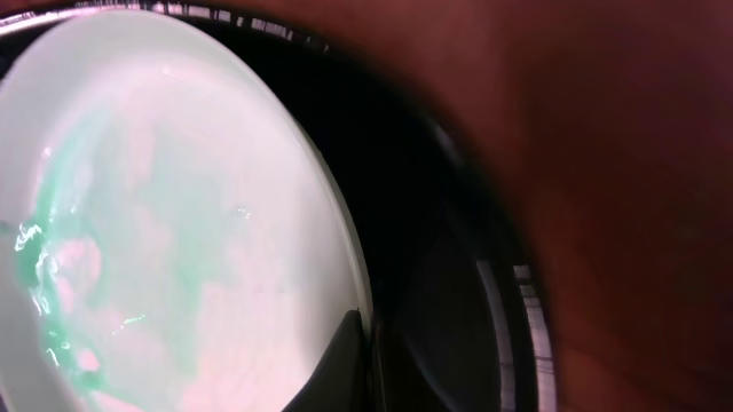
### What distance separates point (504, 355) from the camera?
Close to 0.178m.

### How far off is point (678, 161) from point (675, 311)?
Estimated: 0.080m.

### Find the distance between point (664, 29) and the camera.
Maybe 0.202m.

